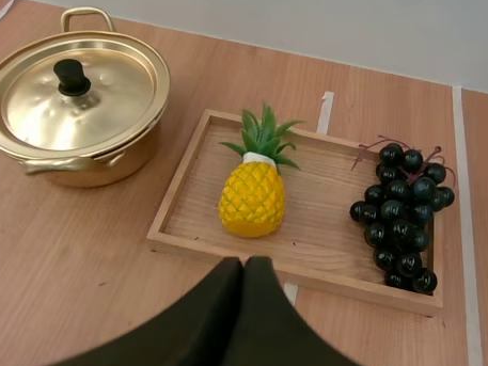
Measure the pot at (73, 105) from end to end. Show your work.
Physical span: about 16.8 cm
Endpoints: (24, 48), (141, 165)
Apparent span = sqrt((141 - 24)^2 + (165 - 48)^2) = 165 px
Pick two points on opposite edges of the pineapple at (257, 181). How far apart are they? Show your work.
Physical span: about 12.9 cm
Endpoints: (254, 237), (263, 103)
Apparent span = sqrt((263 - 254)^2 + (237 - 103)^2) = 134 px
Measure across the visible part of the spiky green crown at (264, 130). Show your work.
Physical span: about 4.4 cm
Endpoints: (260, 152), (270, 107)
Apparent span = sqrt((270 - 260)^2 + (152 - 107)^2) = 46 px
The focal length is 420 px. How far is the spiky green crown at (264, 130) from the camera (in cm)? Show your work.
Depth = focal length * physical span / apparent span = 420 * 4.4 / 46 = 40.2 cm
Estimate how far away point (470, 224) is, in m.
0.429
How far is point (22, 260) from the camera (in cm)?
36.4
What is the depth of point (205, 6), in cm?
53.0
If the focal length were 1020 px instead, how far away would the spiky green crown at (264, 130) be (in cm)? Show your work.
Depth = focal length * physical span / apparent span = 1020 * 4.4 / 46 = 97.6 cm
